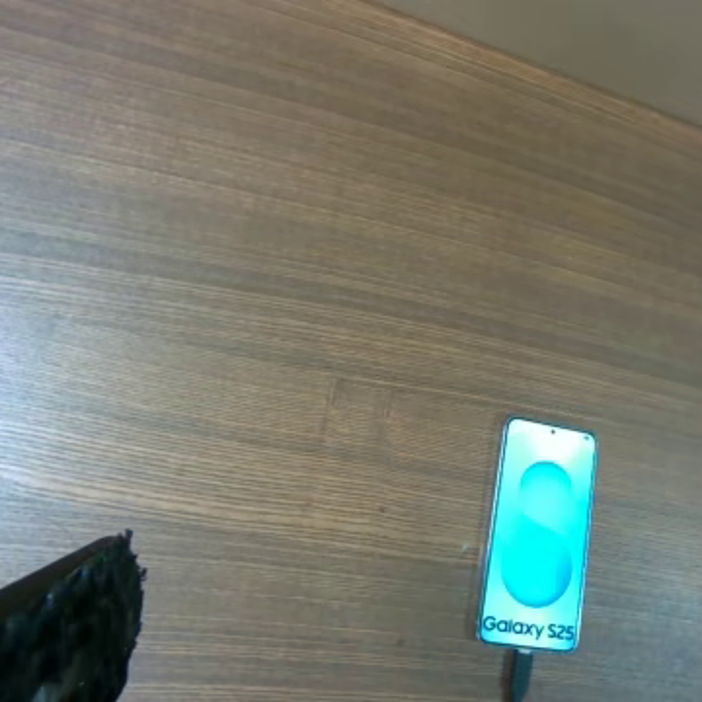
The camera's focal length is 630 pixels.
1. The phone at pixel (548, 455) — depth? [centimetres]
43.3 cm
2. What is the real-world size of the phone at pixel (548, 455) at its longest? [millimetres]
145 mm
